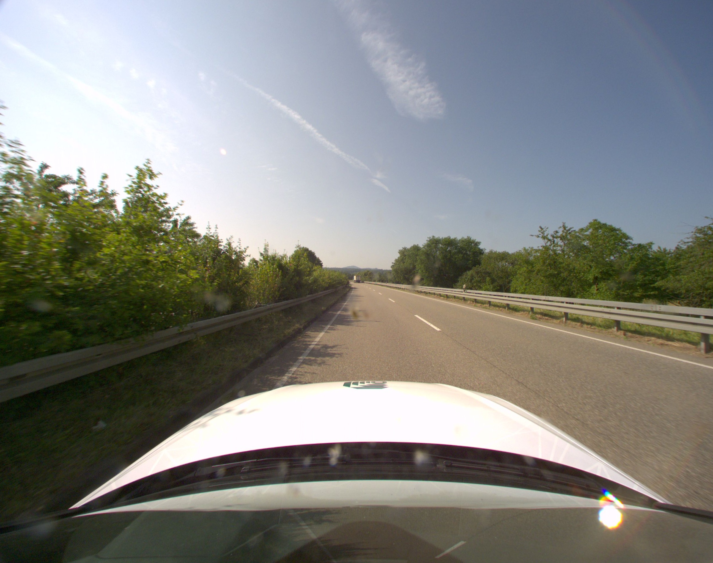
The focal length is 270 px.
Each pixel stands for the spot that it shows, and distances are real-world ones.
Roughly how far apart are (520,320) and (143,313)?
11.1m

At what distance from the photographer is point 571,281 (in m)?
30.9

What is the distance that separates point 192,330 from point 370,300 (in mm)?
17900

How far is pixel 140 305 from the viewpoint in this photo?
314 cm

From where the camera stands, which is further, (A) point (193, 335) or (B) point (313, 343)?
(B) point (313, 343)

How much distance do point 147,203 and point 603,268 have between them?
43150 mm

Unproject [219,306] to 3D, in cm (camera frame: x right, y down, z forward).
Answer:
(-336, 61, 628)

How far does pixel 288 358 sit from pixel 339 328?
11.9 ft

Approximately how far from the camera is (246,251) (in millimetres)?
7388

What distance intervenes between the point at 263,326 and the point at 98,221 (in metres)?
4.88

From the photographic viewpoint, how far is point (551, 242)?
3259 cm

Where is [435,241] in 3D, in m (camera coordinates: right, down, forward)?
(20.15, -10.21, 72.47)

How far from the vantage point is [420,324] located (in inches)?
379

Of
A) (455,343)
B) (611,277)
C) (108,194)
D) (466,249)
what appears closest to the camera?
(108,194)

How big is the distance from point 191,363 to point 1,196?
302 cm

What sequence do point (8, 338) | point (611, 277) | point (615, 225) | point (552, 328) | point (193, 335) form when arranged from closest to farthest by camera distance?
point (8, 338), point (193, 335), point (552, 328), point (611, 277), point (615, 225)

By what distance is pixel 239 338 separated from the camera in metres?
6.01

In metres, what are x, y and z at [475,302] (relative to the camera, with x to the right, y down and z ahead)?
(7.66, 1.47, 17.92)

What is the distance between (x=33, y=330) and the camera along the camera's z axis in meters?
2.18

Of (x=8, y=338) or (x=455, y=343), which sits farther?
(x=455, y=343)

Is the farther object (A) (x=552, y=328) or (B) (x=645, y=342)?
(A) (x=552, y=328)

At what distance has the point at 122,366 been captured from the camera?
11.1 feet

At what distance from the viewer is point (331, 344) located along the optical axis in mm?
6650
